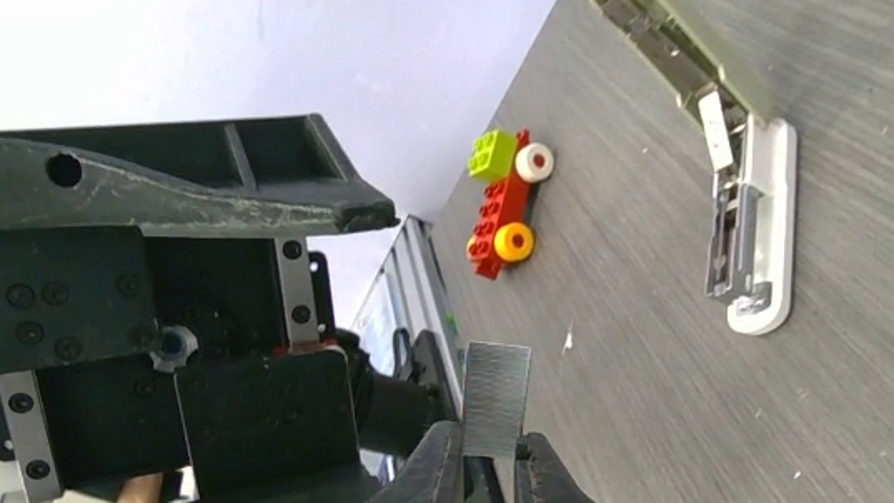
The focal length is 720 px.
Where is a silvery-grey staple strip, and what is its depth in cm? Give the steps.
Pixel: (496, 395)
Endpoints: (490, 457), (499, 346)
Size in the image = √((499 - 490)² + (457 - 346)²) = 111 px
True size ≈ 2.2 cm
Distance = focal length · true size / size in the image = 720 · 2.2 / 111 = 14.3 cm
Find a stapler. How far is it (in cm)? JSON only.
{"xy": [728, 170], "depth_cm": 32.8}
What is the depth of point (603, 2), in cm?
31.3
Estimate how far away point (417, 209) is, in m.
0.820
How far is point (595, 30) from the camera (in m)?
0.553
